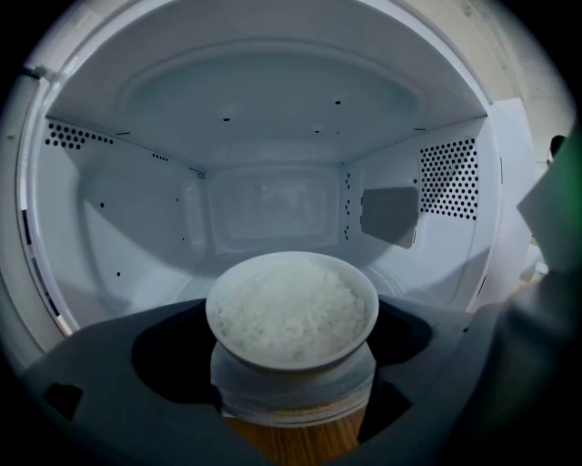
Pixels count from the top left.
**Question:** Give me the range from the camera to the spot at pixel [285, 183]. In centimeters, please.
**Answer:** 26 cm

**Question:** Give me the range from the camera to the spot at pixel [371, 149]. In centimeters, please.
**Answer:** 16 cm

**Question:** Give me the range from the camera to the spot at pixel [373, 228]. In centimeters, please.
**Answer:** 19 cm

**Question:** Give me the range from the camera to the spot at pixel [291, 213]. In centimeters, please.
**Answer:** 28 cm

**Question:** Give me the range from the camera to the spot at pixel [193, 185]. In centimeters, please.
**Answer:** 20 cm

